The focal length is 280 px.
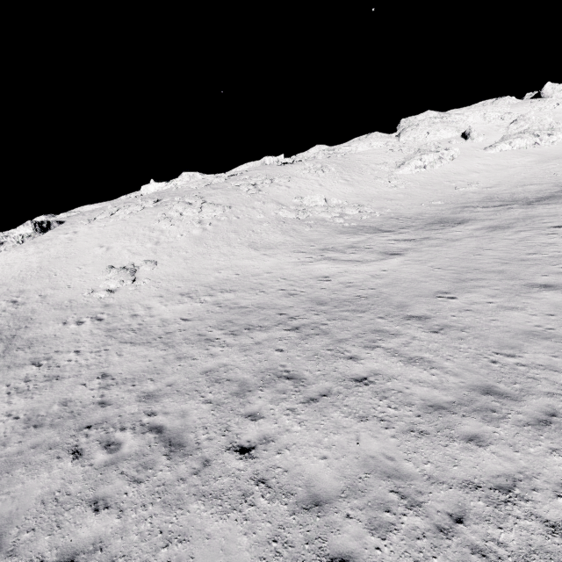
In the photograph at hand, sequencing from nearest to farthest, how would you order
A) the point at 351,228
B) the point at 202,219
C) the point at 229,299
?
the point at 229,299 < the point at 351,228 < the point at 202,219

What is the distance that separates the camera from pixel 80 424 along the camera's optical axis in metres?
9.41

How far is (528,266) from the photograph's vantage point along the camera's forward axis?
14.9m

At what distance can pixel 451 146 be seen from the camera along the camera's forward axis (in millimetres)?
48875

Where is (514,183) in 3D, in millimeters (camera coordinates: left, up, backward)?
(-28546, 11881, -34406)

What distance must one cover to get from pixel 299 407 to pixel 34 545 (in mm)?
6655

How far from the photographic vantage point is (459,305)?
12.5 m

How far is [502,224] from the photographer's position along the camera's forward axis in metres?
21.9

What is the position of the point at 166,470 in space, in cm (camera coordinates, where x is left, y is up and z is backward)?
(297, -491, -729)

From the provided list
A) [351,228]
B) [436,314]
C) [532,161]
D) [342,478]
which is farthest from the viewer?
[532,161]

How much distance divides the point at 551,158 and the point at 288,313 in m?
48.6

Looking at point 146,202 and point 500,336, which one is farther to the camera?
point 146,202

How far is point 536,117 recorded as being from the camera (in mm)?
48094

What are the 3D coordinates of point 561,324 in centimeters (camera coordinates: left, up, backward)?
(-1039, -161, -1041)

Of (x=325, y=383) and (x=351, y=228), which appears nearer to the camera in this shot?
(x=325, y=383)

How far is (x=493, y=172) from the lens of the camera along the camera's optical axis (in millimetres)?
38844

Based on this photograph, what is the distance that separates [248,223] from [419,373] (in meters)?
22.6

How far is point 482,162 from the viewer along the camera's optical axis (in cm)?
4188

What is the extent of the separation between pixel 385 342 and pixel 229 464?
6834 millimetres

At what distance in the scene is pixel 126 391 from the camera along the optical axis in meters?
10.7

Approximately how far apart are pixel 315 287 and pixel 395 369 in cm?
774

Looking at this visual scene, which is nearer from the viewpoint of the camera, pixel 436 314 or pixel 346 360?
pixel 346 360

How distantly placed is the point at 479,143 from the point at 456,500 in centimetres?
5861
